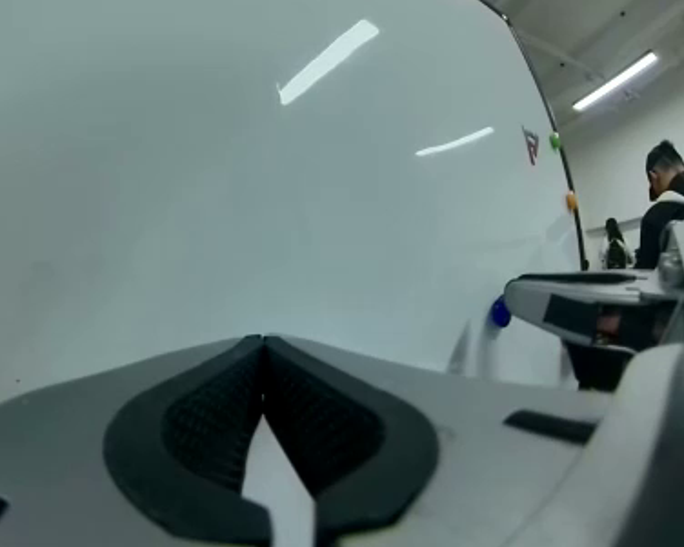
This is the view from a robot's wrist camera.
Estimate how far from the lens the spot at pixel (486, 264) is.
0.256 m
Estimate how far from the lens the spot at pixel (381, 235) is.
0.191 m
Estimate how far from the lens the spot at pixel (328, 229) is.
0.169 m
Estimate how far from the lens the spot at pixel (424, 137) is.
0.221 m
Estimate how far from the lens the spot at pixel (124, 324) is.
0.110 m
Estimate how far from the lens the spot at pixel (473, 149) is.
0.260 m
